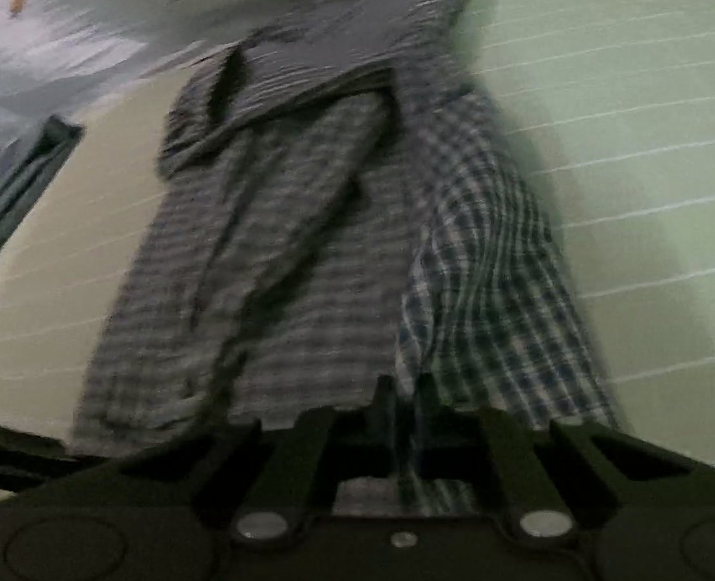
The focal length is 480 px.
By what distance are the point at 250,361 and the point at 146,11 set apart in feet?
2.057

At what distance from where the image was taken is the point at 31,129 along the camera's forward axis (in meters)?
0.696

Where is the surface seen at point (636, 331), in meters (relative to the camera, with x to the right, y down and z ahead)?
(0.114, 0.018, 0.176)

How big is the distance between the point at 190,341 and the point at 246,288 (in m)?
0.044

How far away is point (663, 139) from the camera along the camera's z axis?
0.758ft

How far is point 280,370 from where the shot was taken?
232 millimetres

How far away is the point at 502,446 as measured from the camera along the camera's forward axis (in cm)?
7.6

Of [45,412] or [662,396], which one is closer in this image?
[662,396]

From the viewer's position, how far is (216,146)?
0.358 metres

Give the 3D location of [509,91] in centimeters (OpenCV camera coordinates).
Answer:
(10.6, -14.0, 31.1)

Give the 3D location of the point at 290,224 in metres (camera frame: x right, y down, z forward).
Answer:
(-0.039, -0.038, 0.277)

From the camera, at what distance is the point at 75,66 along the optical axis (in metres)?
0.650

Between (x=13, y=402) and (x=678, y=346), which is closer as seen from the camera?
(x=678, y=346)

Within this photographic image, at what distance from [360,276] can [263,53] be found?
0.967ft

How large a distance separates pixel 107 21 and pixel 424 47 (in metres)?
0.563

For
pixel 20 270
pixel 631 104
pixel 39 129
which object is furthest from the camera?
pixel 39 129

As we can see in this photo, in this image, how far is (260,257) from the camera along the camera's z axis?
27.1cm

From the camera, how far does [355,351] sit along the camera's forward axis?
220 millimetres

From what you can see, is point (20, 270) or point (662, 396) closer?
point (662, 396)

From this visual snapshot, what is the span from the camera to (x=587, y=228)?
216mm

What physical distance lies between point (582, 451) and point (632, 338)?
127 millimetres

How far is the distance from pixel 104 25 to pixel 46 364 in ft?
1.863

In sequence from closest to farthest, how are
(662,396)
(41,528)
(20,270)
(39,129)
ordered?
1. (41,528)
2. (662,396)
3. (20,270)
4. (39,129)
